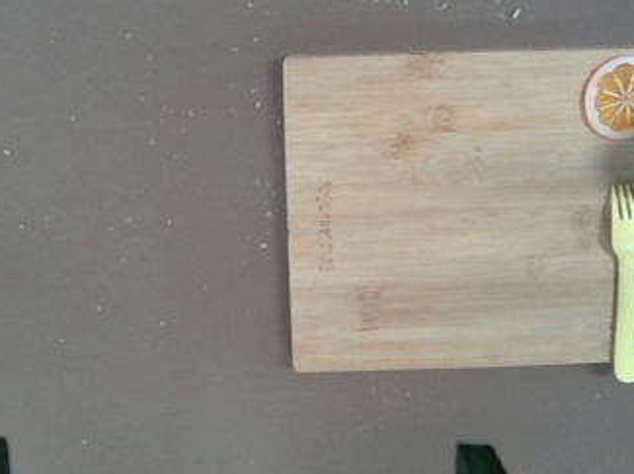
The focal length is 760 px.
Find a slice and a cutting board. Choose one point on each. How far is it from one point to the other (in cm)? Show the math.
Slice: pixel (625, 90), depth ≈ 50.9 cm
Cutting board: pixel (447, 174), depth ≈ 53.0 cm
Offset across the image ≈ 13.0 cm
Depth offset = 53.0 - 50.9 = 2.1 cm
Straight-line distance = √(offset across the image² + depth offset²) = √(13.0² + 2.1²) = 13.2 cm
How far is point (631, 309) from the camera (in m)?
0.55
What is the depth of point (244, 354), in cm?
58.7
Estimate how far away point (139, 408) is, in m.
0.60
